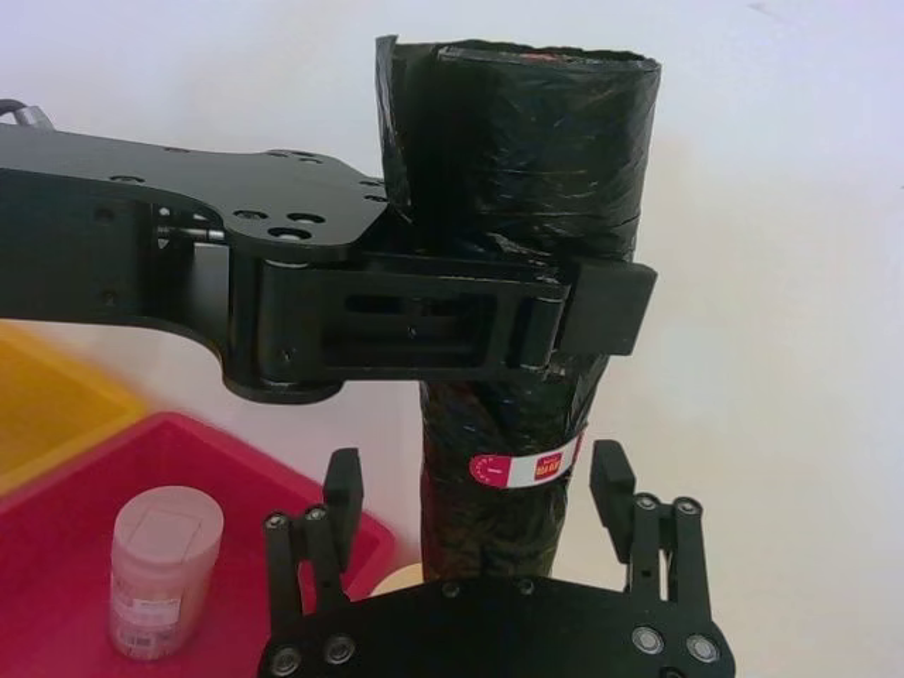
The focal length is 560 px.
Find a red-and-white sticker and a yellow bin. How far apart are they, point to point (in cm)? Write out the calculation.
Red-and-white sticker: pixel (490, 469), depth ≈ 12.9 cm
Yellow bin: pixel (61, 406), depth ≈ 36.9 cm
Difference in the image plane ≈ 27.2 cm
Depth difference = 36.9 − 12.9 = 24.0 cm
Total distance = √(difference in the image plane² + depth difference²) = √(27.2² + 24.0²) = 36.3 cm
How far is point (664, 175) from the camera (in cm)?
24.1
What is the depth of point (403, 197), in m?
0.099
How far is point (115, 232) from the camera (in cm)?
8.5
